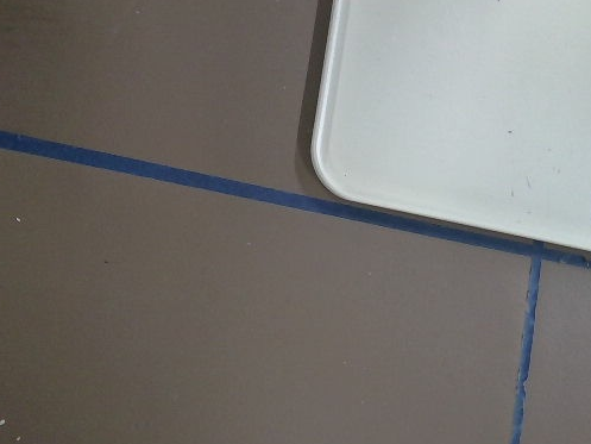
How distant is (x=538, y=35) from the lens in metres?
0.444

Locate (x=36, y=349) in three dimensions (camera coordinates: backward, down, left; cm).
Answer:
(-31.8, 7.3, 14.9)

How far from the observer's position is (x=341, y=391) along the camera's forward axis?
373 millimetres

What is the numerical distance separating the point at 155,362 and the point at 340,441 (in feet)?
0.448

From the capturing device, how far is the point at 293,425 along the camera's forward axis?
36.1cm

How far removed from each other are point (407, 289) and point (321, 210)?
0.086m

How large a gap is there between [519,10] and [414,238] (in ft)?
0.670

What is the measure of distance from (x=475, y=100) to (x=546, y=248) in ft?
0.425

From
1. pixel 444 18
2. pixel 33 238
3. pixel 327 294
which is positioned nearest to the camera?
pixel 33 238

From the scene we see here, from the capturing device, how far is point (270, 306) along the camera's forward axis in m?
0.362

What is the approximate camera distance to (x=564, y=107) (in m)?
0.447

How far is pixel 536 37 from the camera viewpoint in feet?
1.455

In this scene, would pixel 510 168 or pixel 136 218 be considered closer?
pixel 136 218

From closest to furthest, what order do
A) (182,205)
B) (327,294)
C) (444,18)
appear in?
(182,205) → (327,294) → (444,18)

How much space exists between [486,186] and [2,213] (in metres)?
0.328

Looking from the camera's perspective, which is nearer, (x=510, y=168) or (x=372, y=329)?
(x=372, y=329)

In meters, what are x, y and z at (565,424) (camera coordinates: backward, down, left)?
(-0.429, 0.161, -0.215)

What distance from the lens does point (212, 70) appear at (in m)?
0.362

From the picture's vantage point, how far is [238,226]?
359 mm

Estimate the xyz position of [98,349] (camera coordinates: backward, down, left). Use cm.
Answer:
(-32.8, 7.6, 11.7)

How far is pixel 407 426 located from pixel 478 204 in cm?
17.2

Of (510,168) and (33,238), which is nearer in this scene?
(33,238)

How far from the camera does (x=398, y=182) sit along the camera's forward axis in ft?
1.296
